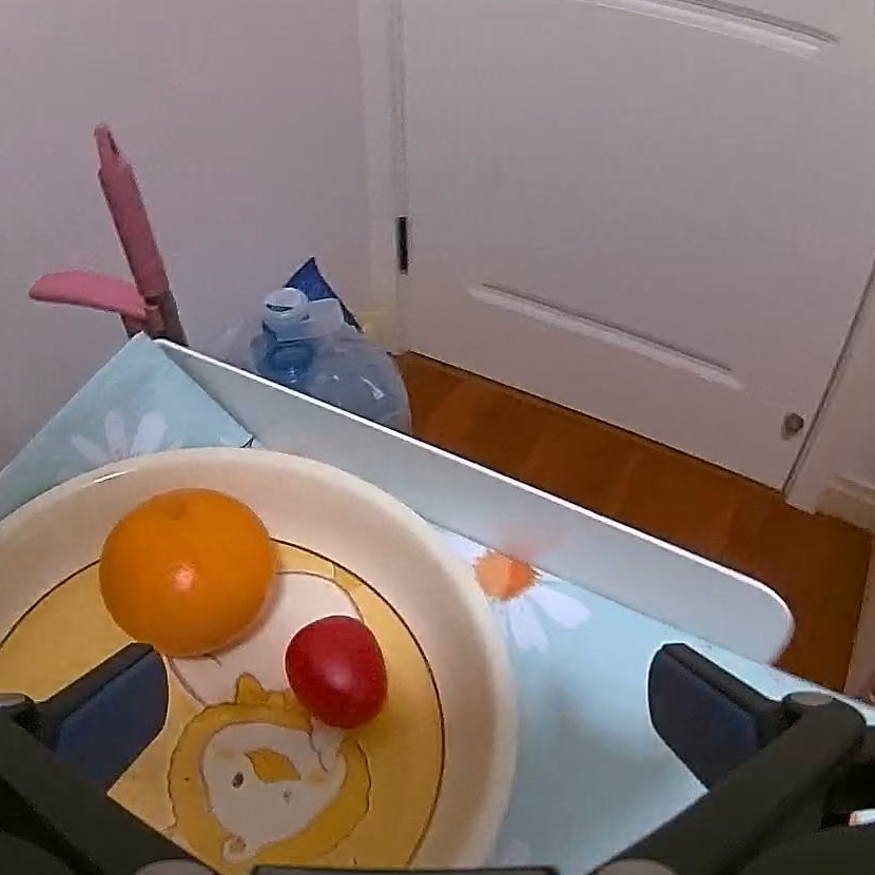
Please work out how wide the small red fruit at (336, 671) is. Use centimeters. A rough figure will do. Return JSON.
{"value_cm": 3}
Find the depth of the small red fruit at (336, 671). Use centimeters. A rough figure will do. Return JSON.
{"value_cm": 23}
